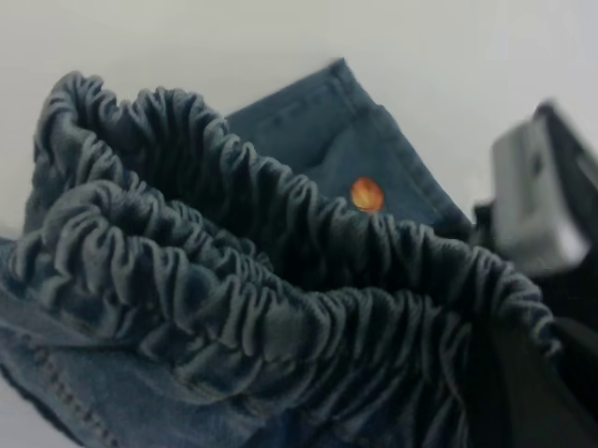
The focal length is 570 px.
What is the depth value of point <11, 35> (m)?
0.328
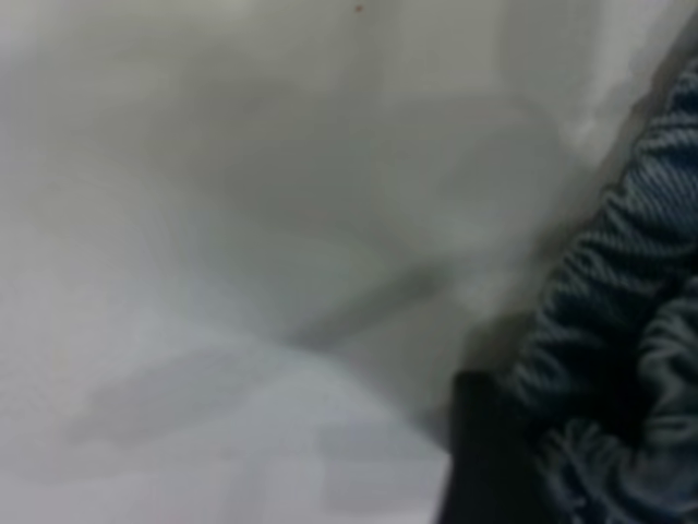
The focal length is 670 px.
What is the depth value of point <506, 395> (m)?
0.118
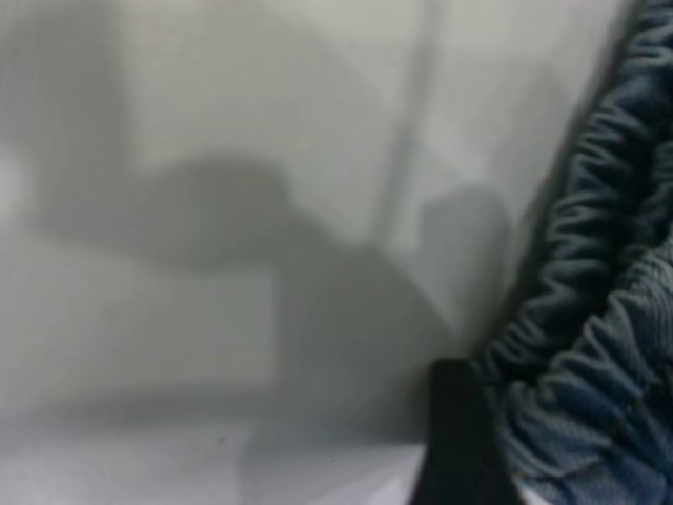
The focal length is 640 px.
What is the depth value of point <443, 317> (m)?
0.126
